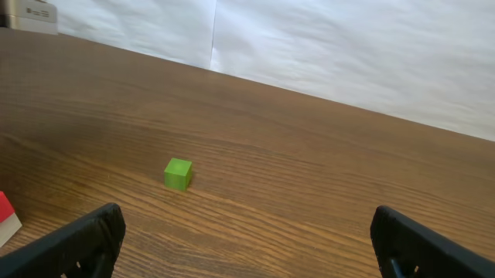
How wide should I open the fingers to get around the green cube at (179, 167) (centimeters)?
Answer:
3.0
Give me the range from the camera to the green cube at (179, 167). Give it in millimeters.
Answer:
315
